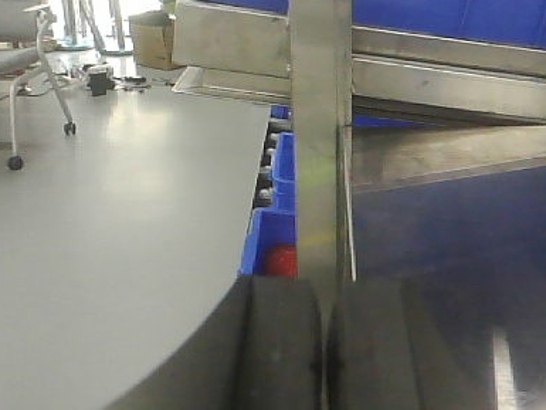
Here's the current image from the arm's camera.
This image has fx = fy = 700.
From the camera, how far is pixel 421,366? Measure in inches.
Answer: 3.5 inches
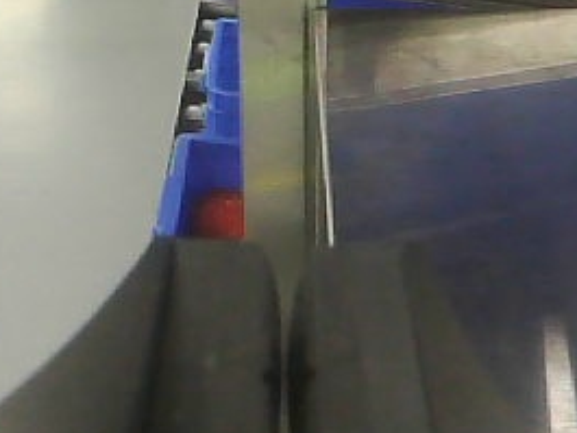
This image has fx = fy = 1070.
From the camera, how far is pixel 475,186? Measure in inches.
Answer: 19.2 inches
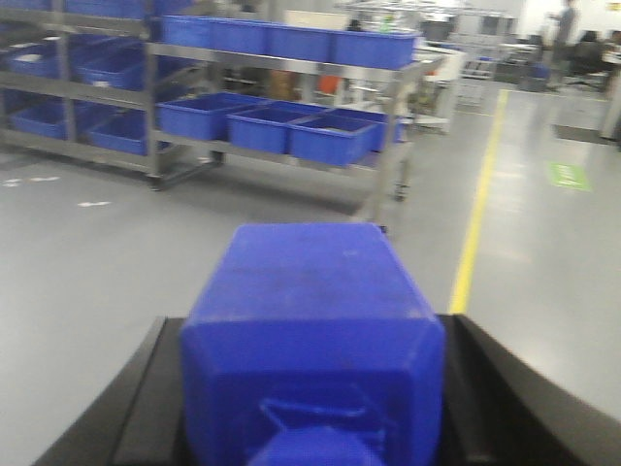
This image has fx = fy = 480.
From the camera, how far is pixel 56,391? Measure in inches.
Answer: 58.0 inches
